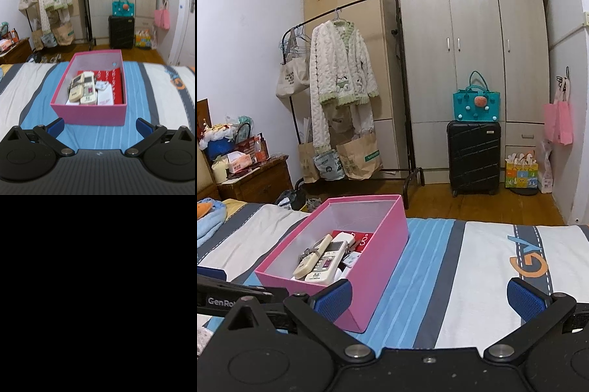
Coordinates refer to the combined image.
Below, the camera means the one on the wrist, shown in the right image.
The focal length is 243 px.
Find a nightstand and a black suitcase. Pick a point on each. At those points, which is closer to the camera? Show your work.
Nightstand: pixel (256, 182), depth ≈ 107.5 cm
Black suitcase: pixel (474, 156), depth ≈ 156.9 cm
Comparison: 107.5 < 156.9
Answer: nightstand
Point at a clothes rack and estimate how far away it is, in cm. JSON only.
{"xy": [409, 125], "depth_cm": 170.6}
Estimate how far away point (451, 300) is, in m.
0.393
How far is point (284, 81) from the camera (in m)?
1.367
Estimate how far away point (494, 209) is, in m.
1.534
